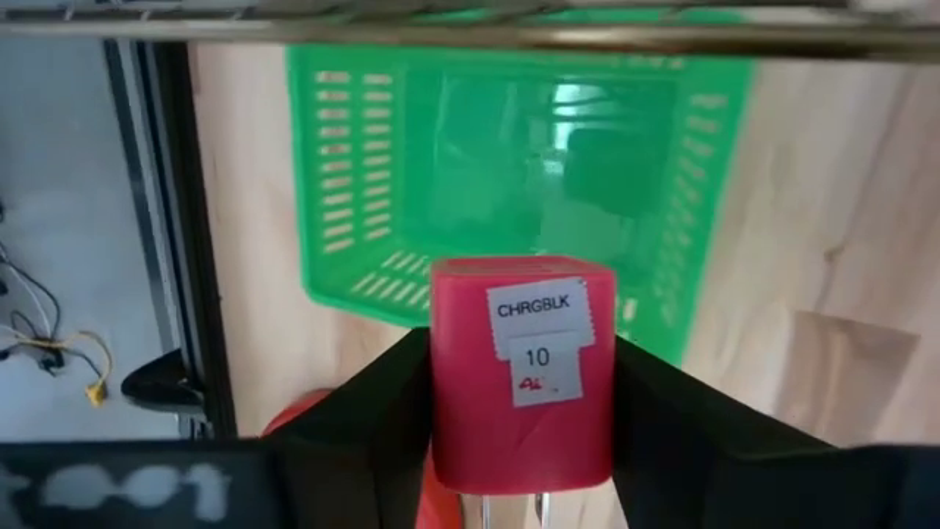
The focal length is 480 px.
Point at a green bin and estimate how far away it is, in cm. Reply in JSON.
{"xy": [439, 175], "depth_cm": 22.3}
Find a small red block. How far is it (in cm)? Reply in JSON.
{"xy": [523, 384], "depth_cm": 7.9}
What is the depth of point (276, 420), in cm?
30.4
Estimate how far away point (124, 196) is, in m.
0.309
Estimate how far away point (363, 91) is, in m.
0.200
